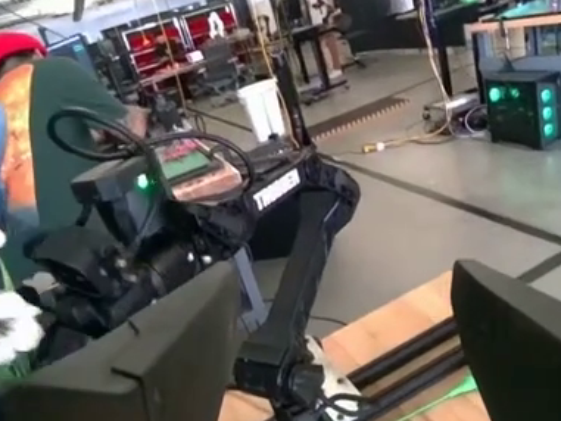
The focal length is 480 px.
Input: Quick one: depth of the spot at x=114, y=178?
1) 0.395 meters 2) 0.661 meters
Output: 1)
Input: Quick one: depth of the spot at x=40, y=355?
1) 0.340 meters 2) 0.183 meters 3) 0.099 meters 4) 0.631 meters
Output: 1)
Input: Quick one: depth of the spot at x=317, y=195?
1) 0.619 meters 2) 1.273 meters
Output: 1)
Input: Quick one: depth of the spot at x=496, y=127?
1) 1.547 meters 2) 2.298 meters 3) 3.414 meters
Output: 3)
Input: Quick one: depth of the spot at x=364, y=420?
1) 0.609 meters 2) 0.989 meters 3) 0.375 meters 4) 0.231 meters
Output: 1)
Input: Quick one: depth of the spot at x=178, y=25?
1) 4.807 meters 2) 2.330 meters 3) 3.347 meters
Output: 1)
